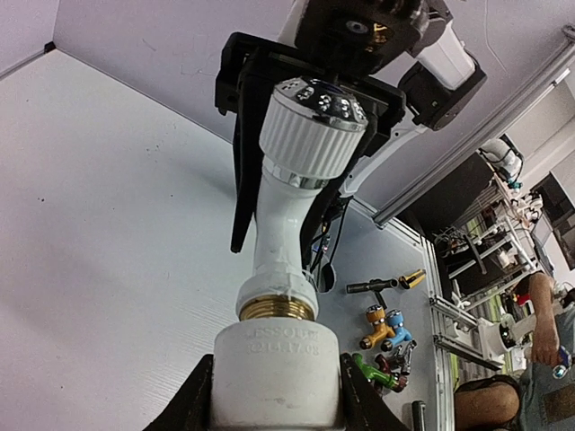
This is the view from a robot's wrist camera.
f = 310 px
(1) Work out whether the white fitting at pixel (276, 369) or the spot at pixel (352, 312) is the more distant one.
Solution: spot at pixel (352, 312)
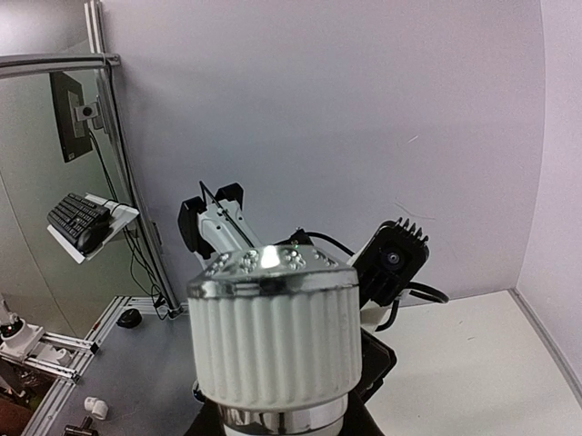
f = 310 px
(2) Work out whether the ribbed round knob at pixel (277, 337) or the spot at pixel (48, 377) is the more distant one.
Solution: spot at pixel (48, 377)
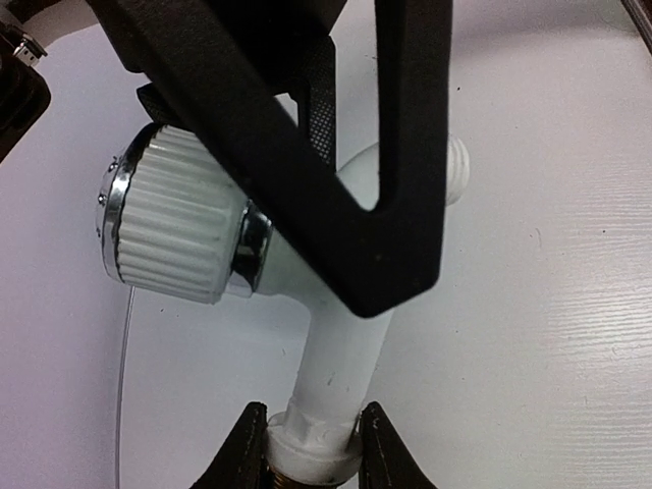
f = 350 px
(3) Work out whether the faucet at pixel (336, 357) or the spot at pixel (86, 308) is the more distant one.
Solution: spot at pixel (86, 308)
